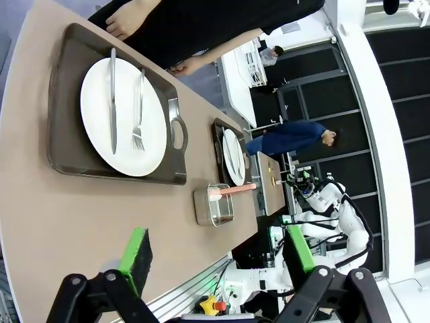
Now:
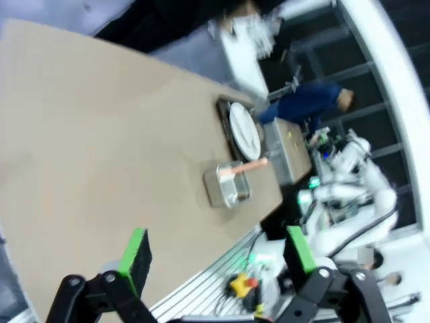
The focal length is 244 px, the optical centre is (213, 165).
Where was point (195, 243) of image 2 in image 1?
[177, 257]
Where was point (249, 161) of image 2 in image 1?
[235, 185]
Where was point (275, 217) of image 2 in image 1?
[247, 247]
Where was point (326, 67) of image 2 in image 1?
[311, 110]
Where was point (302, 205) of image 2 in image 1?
[273, 240]
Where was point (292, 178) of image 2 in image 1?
[267, 212]
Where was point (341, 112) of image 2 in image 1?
[321, 154]
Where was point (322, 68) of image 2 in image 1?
[309, 111]
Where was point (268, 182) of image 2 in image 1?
[247, 210]
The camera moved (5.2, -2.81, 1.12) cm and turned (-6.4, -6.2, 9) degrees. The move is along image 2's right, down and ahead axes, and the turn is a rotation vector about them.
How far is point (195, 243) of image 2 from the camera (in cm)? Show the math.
Same point in image 1: (177, 257)
Lens distortion: too large to triangulate
Depth by eye ≈ 57.9 cm
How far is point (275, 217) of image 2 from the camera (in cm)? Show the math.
Same point in image 1: (247, 247)
Lens distortion: small
With the camera's turn undone = (247, 247) rotated by (6.4, 6.2, -9) degrees = (283, 211)
Parallax in x = 283 - 275 = 8 px, too small to triangulate
Depth by eye ≈ 229.1 cm
